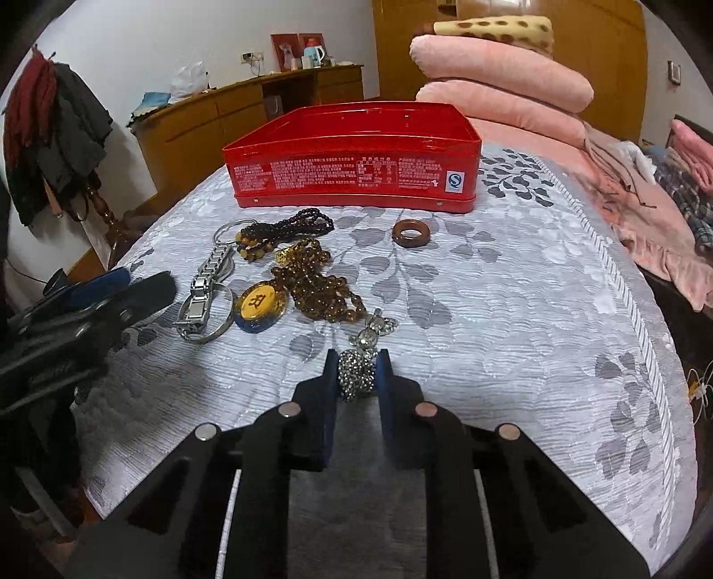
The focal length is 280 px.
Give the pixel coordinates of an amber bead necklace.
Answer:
[317, 288]

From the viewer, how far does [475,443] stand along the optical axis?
64mm

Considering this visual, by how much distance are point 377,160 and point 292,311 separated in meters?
0.140

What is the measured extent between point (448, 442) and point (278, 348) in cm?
10.9

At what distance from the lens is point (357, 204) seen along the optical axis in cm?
24.4

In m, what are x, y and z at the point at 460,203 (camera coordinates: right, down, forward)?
(0.090, -0.078, 0.221)

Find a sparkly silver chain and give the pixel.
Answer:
(356, 378)

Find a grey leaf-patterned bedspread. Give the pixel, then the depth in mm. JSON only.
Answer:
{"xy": [512, 311], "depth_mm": 150}

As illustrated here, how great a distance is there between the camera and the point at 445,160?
0.640 ft

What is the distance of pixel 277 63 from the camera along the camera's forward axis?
1759 mm

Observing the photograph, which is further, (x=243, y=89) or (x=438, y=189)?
(x=243, y=89)

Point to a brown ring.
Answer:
(410, 232)

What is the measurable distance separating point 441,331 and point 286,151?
0.640ft

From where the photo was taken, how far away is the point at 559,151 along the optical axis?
1.888 ft

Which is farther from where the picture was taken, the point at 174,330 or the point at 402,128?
the point at 402,128

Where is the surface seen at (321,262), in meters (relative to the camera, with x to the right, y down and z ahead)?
(-0.025, -0.020, 0.188)

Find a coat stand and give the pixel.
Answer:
(58, 132)

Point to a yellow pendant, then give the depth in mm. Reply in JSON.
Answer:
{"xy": [260, 305], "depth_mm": 159}

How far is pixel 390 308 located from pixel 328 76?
2.536 m

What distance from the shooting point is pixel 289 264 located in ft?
0.592

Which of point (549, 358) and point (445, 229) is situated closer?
point (549, 358)

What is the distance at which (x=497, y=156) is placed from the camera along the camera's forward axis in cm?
33.6

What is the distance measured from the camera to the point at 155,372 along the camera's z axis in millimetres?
136
